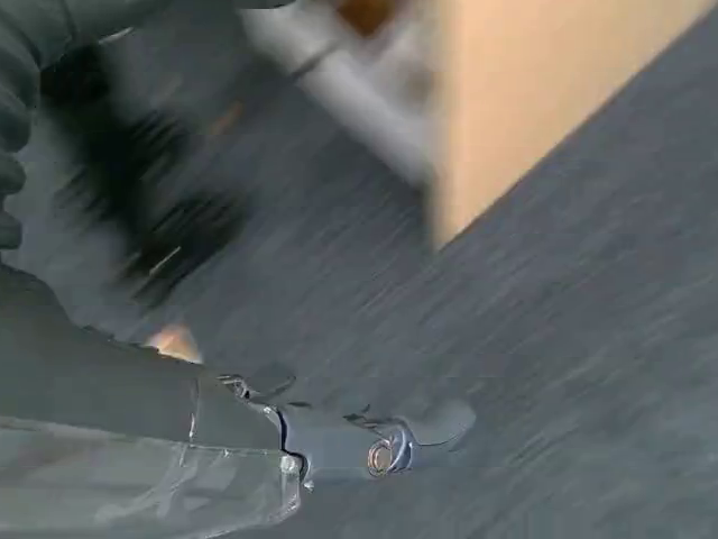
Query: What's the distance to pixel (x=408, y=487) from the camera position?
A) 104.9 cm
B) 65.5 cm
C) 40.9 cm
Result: B) 65.5 cm
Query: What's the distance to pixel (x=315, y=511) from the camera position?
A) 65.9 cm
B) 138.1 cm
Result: A) 65.9 cm
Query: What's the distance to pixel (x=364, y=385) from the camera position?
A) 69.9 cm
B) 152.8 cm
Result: A) 69.9 cm
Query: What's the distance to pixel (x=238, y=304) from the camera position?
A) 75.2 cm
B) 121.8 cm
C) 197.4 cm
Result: A) 75.2 cm
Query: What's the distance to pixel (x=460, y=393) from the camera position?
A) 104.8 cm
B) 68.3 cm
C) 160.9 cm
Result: B) 68.3 cm
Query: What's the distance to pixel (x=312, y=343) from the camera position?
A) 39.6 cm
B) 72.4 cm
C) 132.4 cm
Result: B) 72.4 cm
